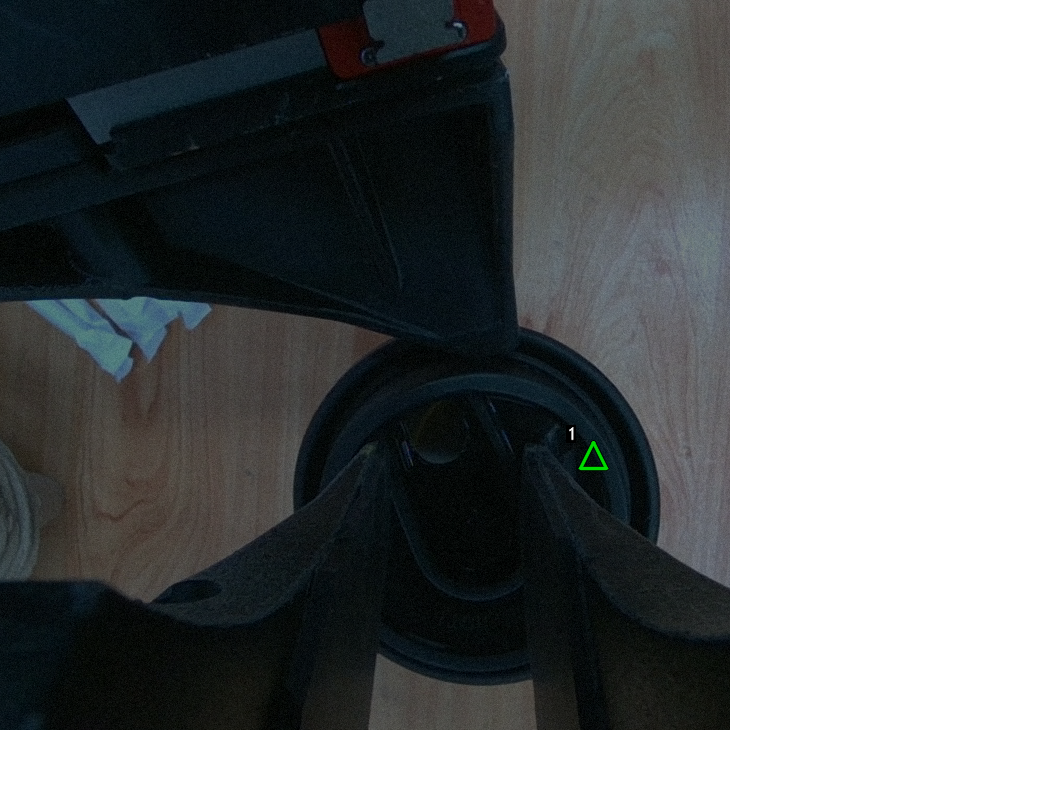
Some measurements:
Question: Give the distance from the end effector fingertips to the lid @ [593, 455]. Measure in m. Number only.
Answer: 0.032

